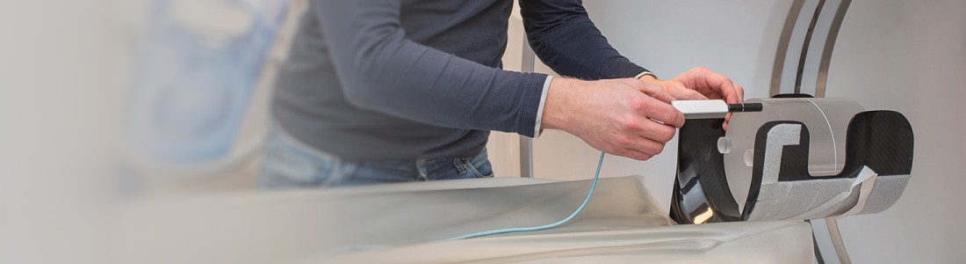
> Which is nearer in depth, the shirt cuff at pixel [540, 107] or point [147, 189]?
point [147, 189]
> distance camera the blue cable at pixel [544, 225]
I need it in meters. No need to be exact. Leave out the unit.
1.9
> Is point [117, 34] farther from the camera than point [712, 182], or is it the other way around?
point [712, 182]
